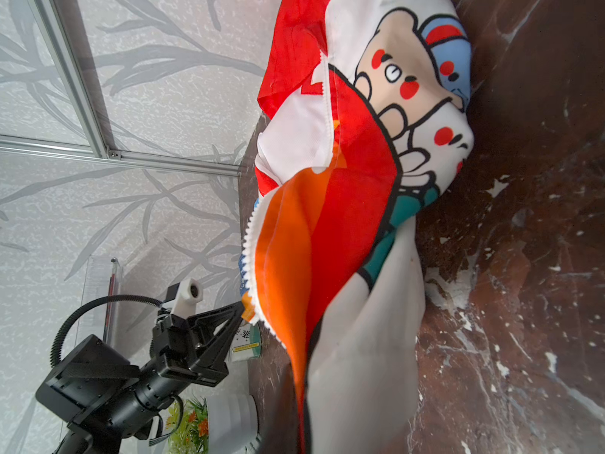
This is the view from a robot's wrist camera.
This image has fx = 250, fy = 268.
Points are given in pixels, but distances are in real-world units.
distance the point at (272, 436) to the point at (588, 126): 19.9 cm
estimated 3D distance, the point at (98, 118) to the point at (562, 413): 89.5 cm
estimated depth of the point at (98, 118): 63.7 cm
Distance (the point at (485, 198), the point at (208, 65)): 58.8 cm
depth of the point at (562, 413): 14.2 cm
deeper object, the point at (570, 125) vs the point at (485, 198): the point at (485, 198)
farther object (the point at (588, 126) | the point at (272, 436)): the point at (588, 126)
